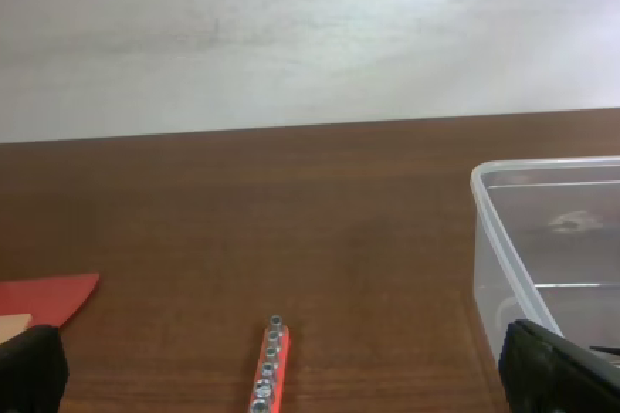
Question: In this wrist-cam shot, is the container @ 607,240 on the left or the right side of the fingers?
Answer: right

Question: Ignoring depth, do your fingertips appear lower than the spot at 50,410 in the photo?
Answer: no

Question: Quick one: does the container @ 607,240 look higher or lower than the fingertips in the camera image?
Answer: higher

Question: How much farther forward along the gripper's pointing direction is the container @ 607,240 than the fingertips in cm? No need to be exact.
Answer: 20

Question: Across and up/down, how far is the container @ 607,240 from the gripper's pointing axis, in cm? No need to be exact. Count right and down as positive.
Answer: 22, 10

